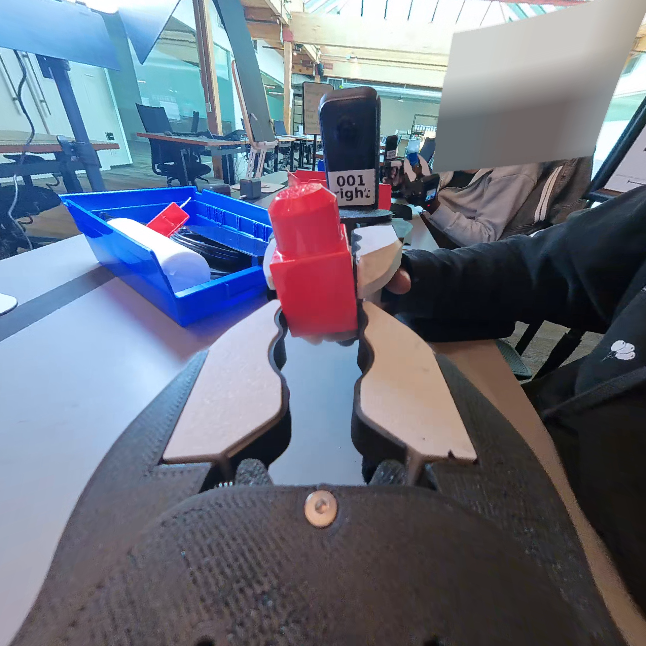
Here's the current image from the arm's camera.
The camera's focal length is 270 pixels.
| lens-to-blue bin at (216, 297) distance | 13.2 inches. |
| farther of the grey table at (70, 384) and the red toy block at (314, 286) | The grey table. |
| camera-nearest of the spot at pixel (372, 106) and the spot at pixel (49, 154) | The spot at pixel (372, 106). |
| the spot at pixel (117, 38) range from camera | 162.1 inches. |
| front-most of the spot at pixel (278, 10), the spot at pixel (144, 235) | The spot at pixel (144, 235). |
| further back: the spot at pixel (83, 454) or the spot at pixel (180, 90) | The spot at pixel (180, 90). |
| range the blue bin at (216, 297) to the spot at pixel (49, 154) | 92.6 inches. |
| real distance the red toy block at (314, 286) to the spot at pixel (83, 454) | 9.0 inches. |
